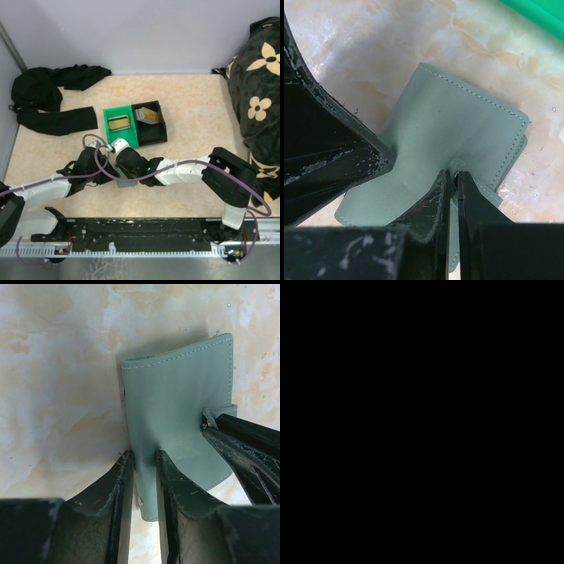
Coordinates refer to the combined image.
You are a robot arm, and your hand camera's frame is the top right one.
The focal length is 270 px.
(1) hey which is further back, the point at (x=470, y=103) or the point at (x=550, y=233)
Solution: point at (x=470, y=103)
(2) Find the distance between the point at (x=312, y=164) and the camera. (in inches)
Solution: 4.6
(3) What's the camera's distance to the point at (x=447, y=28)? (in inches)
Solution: 6.3
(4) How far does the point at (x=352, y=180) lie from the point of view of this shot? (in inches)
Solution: 5.5
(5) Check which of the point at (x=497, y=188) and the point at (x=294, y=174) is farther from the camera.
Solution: point at (x=497, y=188)
